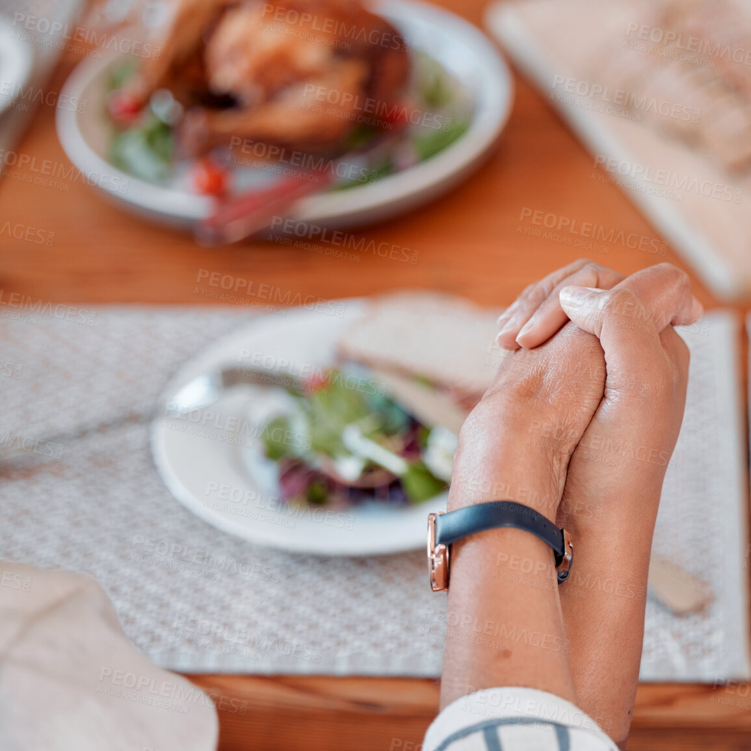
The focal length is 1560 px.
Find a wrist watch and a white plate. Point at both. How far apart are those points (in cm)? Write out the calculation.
Wrist watch: pixel (491, 520), depth ≈ 69.7 cm
White plate: pixel (234, 448), depth ≈ 92.7 cm
Difference across the image ≈ 16.5 cm
Depth difference = 92.7 − 69.7 = 23.0 cm
Distance = √(difference across the image² + depth difference²) = √(16.5² + 23.0²) = 28.3 cm
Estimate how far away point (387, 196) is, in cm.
116.3
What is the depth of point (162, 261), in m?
1.146
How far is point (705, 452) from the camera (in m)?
0.939
